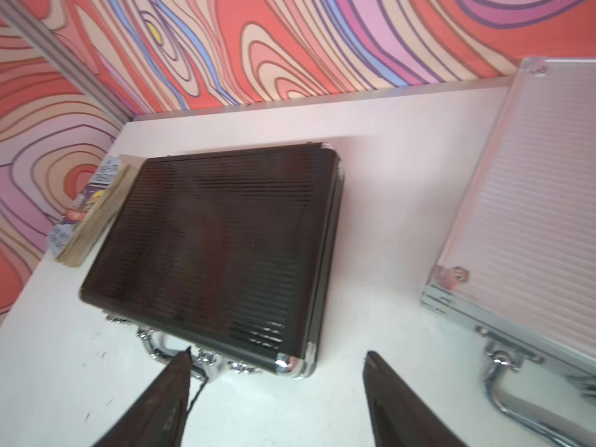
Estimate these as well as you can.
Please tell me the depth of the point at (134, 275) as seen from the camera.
27.2 cm.
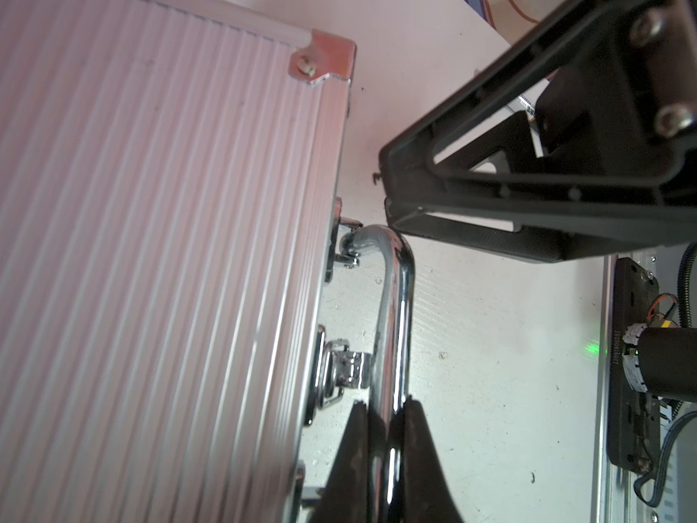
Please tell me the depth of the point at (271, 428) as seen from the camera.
8.2 cm.
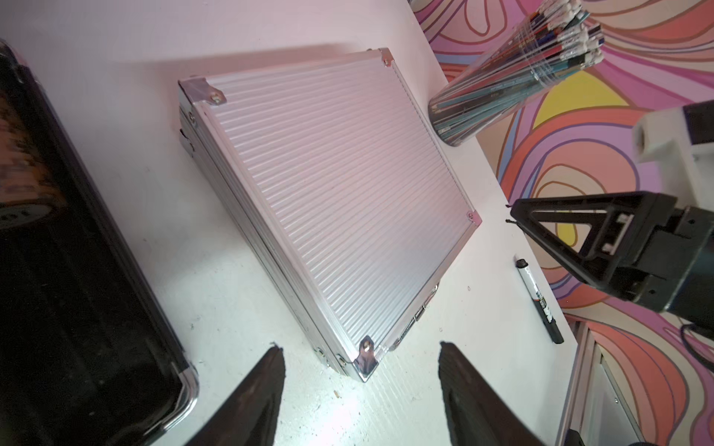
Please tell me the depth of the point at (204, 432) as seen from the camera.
6.1 cm.
